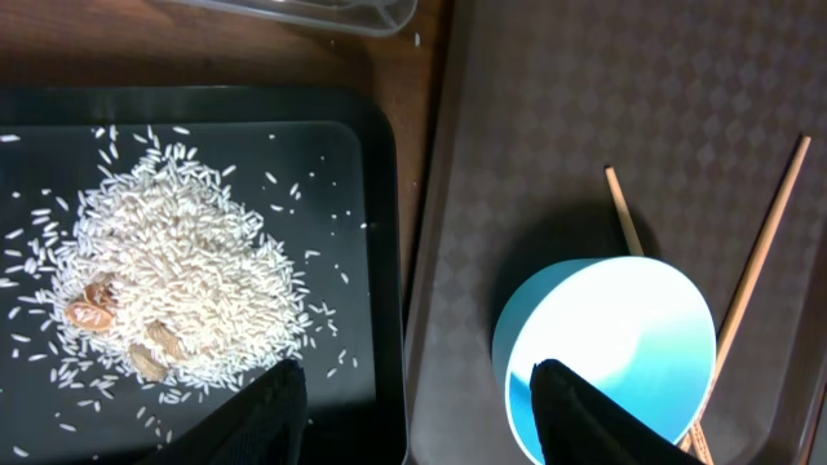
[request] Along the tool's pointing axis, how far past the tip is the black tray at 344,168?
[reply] 0.131 meters.
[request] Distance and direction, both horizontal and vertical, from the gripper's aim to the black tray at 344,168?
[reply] Left 0.035 meters / up 0.009 meters.
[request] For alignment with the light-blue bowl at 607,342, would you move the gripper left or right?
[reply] Right.
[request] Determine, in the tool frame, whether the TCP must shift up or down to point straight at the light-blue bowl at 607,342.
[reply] Down.
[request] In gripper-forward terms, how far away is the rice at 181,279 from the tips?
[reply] 0.087 meters.
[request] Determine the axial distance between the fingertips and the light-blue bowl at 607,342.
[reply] 0.130 meters.
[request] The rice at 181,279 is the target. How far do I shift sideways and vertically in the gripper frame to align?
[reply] Left 0.104 meters / down 0.028 meters.
